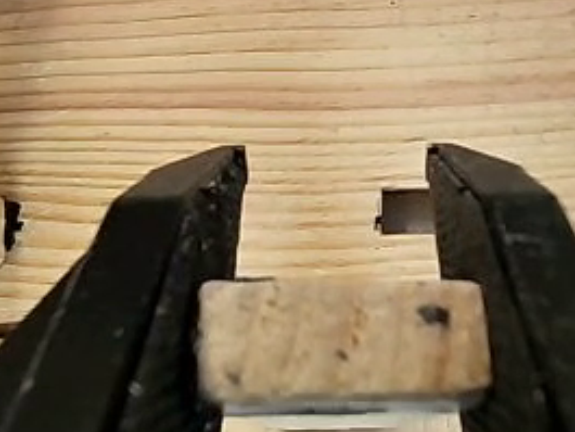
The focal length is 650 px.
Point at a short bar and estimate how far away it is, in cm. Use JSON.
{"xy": [339, 344], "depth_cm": 6.8}
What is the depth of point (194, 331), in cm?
7.0
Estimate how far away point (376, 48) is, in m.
0.17
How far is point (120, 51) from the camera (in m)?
0.18
